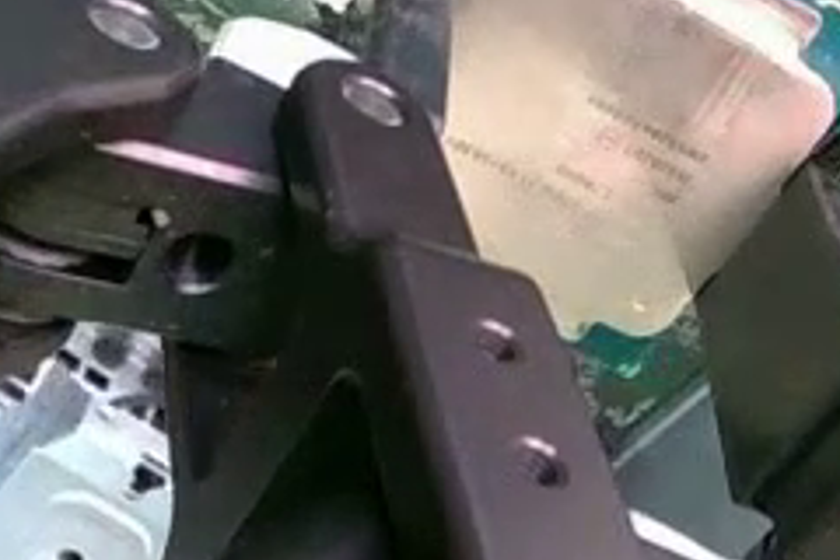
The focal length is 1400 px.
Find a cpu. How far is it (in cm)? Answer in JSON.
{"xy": [638, 117], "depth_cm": 14.8}
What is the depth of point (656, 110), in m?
0.147
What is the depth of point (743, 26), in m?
0.143
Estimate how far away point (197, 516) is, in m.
0.101
